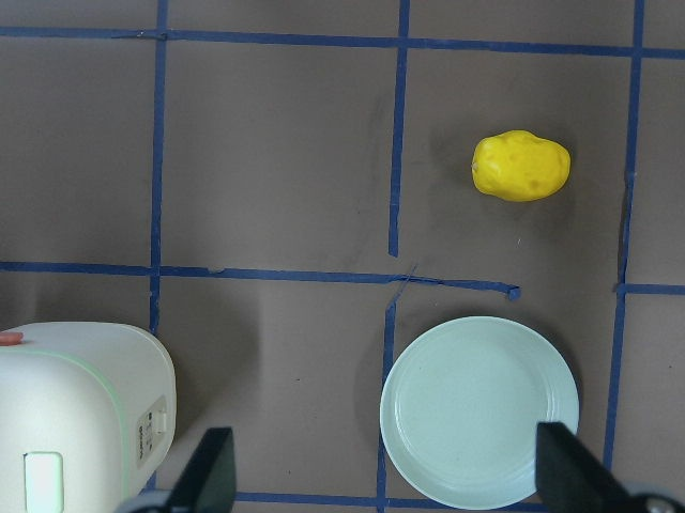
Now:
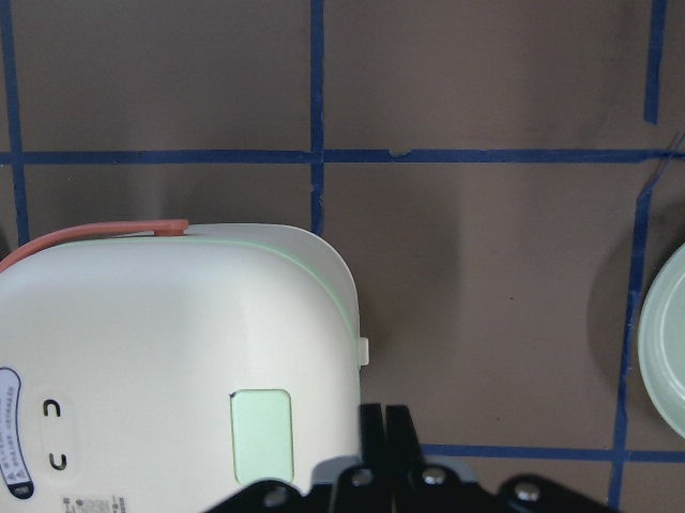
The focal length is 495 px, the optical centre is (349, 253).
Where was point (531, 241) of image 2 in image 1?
[311, 337]
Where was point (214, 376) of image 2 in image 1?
[13, 443]
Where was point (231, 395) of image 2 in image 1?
[24, 455]
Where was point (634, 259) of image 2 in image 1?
[385, 352]
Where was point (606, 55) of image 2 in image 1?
[360, 208]
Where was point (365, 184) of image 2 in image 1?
[190, 292]
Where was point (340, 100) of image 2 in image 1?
[173, 232]
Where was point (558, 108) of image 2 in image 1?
[328, 243]
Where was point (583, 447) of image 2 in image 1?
[354, 495]
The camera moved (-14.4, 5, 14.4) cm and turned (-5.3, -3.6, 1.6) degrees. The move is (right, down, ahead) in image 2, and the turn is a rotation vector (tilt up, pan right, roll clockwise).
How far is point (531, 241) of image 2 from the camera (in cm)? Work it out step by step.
Same point in image 1: (311, 337)
Lens distortion: small
Corrected for the turn = (311, 337) rotated by (5.3, 3.6, -1.6) degrees = (344, 291)
Parallax in x = 344 - 531 = -187 px
Pixels from centre = 344 - 349 = -5 px
Depth = (focal length × move right - pixels from centre × move ahead) / parallax = (495 × (-14.4) - (-5) × 14.4) / (-187) = (-7128 - (-72)) / (-187) = -7056 / (-187) = 37.7 cm
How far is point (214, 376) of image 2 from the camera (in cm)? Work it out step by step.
Same point in image 1: (13, 443)
Lens distortion: small
Corrected for the turn = (13, 443) rotated by (5.3, 3.6, -1.6) degrees = (70, 394)
Parallax in x = 70 - 214 = -144 px
Pixels from centre = 70 - 349 = -279 px
Depth = (focal length × move right - pixels from centre × move ahead) / parallax = (495 × (-14.4) - (-279) × 14.4) / (-144) = (-7128 - (-4017.6)) / (-144) = -3110.4 / (-144) = 21.6 cm
